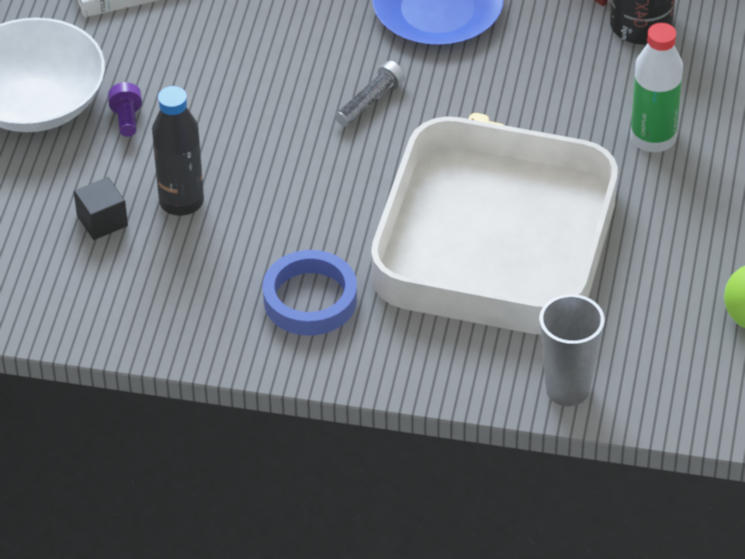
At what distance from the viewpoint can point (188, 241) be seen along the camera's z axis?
3257mm

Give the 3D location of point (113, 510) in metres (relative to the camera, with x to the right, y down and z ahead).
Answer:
(-0.351, 0.313, 4.043)

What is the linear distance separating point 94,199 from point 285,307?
253mm

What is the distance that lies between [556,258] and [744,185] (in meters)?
0.238

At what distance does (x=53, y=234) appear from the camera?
3.267 meters

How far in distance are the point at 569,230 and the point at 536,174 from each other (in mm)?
90

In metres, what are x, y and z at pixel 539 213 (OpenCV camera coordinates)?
(0.184, -0.073, 3.274)

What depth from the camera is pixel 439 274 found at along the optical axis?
3217 mm

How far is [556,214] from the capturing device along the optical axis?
10.736ft

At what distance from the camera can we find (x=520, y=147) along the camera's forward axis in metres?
3.314

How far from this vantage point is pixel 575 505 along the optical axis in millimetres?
4039

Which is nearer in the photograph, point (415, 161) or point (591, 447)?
point (591, 447)

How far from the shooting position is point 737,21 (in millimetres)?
3473

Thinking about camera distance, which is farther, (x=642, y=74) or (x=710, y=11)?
(x=710, y=11)

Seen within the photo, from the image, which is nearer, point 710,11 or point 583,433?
point 583,433

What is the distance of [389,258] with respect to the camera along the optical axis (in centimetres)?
323.3

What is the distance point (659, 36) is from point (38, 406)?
1293 millimetres
